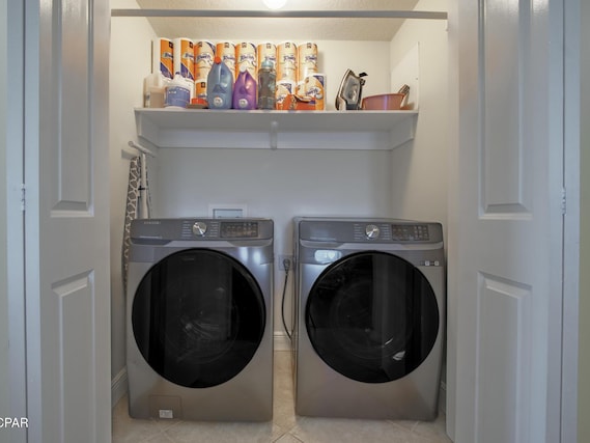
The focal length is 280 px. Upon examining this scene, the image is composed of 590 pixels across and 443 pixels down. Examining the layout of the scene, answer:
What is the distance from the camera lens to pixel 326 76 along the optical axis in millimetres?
2040

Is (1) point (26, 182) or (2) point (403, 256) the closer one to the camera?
(1) point (26, 182)

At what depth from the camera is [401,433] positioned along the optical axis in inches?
48.9

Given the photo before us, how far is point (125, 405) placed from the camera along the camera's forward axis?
1.35 metres

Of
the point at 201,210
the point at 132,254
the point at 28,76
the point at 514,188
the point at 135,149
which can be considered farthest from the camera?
the point at 201,210

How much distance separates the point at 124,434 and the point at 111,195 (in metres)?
1.04

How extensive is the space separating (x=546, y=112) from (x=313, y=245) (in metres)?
0.84

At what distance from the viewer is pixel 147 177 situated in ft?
5.42

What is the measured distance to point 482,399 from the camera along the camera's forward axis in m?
0.93

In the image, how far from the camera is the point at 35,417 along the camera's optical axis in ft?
2.22

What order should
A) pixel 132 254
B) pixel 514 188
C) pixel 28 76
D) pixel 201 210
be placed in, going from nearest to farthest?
pixel 28 76 → pixel 514 188 → pixel 132 254 → pixel 201 210

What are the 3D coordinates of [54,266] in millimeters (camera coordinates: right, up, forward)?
(-627, -116, 718)

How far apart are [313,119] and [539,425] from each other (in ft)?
5.15

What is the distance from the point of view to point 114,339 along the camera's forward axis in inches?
53.3

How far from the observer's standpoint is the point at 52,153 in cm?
72

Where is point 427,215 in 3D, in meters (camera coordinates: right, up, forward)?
(0.72, 0.03, 1.59)

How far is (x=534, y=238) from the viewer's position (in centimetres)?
74

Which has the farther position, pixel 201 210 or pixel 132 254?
pixel 201 210

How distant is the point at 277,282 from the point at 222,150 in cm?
100

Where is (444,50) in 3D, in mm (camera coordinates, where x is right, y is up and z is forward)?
(724, 833, 1412)

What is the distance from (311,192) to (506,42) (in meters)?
1.33

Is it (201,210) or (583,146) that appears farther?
(201,210)

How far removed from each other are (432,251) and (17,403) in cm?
144
